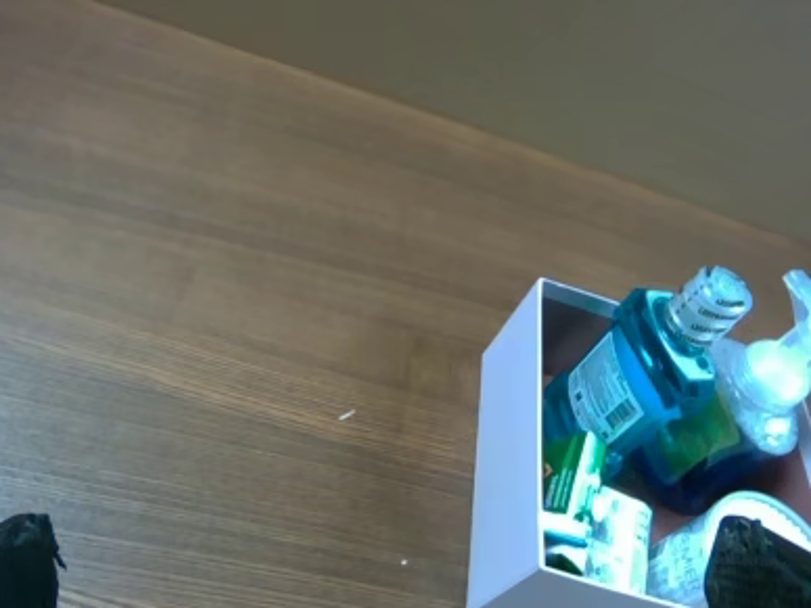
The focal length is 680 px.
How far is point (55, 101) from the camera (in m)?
0.535
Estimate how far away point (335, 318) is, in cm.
48.5
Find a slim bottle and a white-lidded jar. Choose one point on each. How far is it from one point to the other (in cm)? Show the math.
Slim bottle: pixel (642, 379), depth ~ 38.3 cm
White-lidded jar: pixel (680, 556), depth ~ 38.2 cm
Offset in the image plane ~ 10.3 cm
Depth offset = 38.3 - 38.2 = 0.1 cm
Distance = sqrt(offset in the image plane**2 + depth offset**2) = sqrt(10.3**2 + 0.1**2) = 10.3 cm
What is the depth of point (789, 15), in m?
0.560
